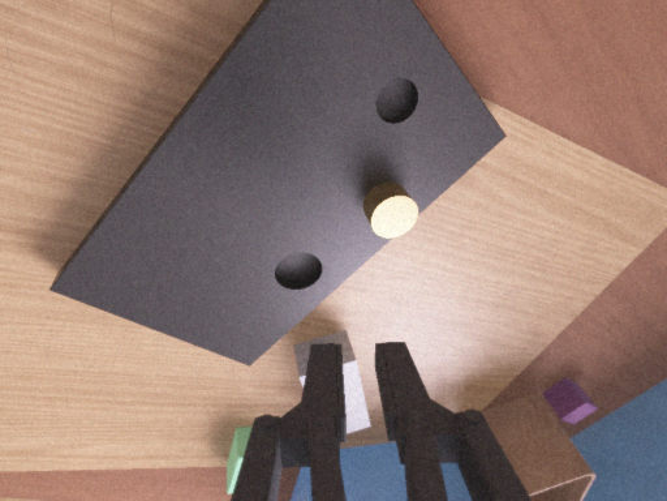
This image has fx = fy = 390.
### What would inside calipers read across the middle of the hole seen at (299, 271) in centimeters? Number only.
2.4

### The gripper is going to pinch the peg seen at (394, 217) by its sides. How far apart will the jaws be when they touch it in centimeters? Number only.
2.1

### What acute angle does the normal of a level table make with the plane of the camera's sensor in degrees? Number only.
51

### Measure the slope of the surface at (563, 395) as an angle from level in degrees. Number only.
90

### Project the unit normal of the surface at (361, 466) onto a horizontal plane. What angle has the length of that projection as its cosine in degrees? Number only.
0

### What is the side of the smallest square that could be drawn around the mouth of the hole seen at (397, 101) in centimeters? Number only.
1.7

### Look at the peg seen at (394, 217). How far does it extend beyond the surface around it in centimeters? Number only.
1.3

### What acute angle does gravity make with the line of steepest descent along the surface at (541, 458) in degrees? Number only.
0

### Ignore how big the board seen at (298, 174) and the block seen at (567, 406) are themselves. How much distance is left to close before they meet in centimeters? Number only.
27.1

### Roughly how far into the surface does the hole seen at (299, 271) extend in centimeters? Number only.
0.7

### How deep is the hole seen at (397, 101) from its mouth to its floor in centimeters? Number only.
0.6

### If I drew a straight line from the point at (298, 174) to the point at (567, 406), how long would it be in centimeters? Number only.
33.3

